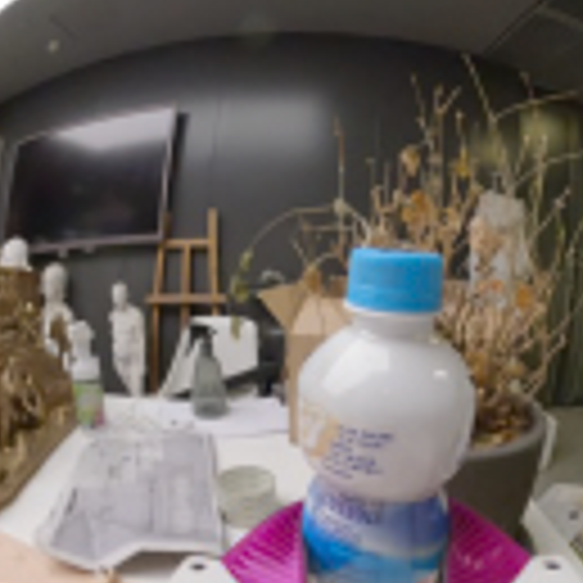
Point to the light blue cap. (399, 282)
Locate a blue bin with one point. Not in frame
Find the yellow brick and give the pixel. No yellow brick visible
Where in the image can you see a dark screen? (97, 178)
